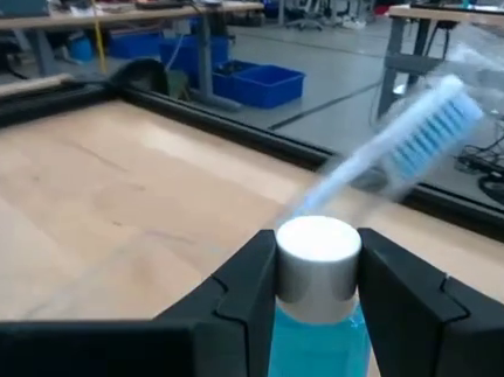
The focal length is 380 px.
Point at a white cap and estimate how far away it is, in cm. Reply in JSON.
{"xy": [318, 241], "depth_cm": 9.6}
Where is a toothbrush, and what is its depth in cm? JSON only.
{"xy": [437, 120], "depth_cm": 10.3}
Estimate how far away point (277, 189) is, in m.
0.336
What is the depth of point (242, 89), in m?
2.936
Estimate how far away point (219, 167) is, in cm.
36.9
